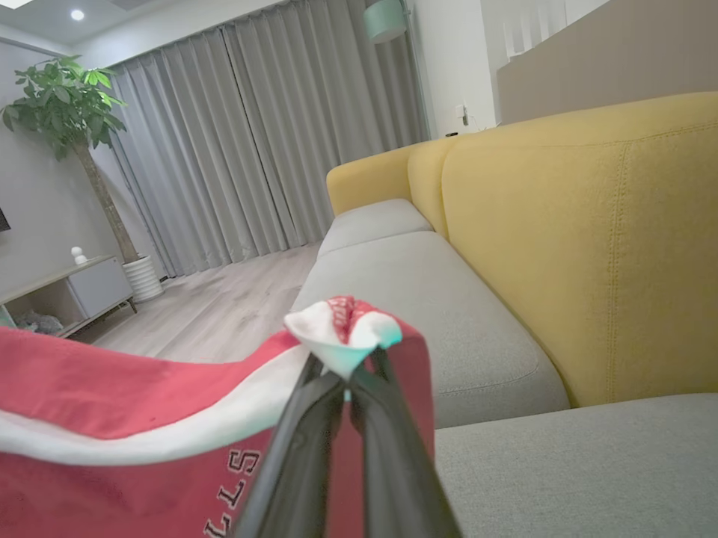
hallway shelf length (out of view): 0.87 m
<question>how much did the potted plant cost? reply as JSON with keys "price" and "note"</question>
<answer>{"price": null, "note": "can't tell the price from a photo"}</answer>
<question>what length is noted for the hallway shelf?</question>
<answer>The hallway shelf's length is given as 0.87 m.</answer>
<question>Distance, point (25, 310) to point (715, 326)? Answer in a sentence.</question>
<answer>The distance from point (25, 310) to point (715, 326) is 320.5 cm.</answer>
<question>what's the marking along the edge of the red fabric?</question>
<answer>There's a white band running along the edge of the red fabric.</answer>
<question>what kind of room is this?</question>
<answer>It looks like a living room with a sofa and a wood-look floor.</answer>
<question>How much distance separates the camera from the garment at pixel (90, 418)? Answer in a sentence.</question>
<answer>The distance between the lens and the garment at pixel (90, 418) is 12.4 cm.</answer>
